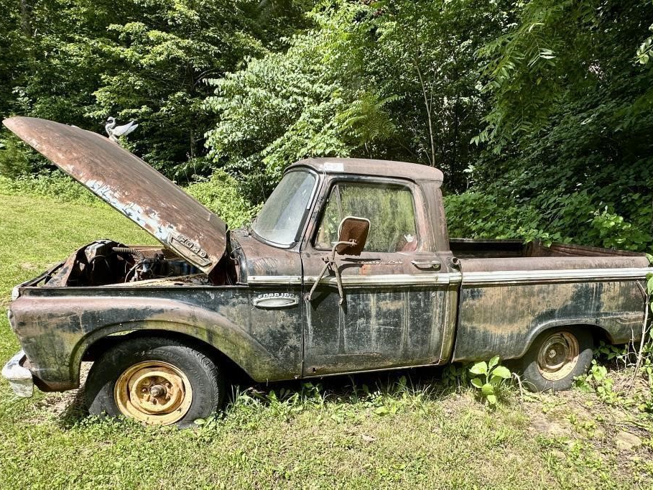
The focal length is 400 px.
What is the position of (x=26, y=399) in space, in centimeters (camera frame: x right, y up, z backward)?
(-228, -118, -312)

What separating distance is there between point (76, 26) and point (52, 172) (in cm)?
653

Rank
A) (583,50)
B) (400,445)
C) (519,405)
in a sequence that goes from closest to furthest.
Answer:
(400,445)
(519,405)
(583,50)

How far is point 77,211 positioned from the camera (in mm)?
12011

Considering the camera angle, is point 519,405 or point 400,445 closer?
point 400,445

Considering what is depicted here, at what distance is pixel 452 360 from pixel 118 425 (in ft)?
7.95

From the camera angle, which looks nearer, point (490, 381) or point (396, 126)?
point (490, 381)

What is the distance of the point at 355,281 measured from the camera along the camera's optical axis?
2.78m

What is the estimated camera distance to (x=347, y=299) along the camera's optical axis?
2810mm

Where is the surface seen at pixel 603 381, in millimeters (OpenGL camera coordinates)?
(2356, -1163, -3372)

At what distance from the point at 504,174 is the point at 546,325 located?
20.1ft

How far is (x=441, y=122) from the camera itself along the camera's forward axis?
9.60 meters

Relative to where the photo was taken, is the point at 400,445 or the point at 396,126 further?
the point at 396,126

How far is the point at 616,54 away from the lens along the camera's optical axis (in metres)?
5.93

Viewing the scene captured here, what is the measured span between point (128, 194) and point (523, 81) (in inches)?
162

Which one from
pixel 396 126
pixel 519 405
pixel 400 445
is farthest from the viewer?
pixel 396 126

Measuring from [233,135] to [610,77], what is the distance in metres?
8.52

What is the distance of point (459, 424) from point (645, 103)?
437cm

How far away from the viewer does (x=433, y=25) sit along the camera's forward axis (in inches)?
304

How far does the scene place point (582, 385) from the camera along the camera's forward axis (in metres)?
3.41

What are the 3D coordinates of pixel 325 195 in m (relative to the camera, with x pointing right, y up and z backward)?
(0.00, 0.35, -2.84)

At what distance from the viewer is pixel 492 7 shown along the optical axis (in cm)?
742

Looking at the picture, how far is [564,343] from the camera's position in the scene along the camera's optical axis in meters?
3.49
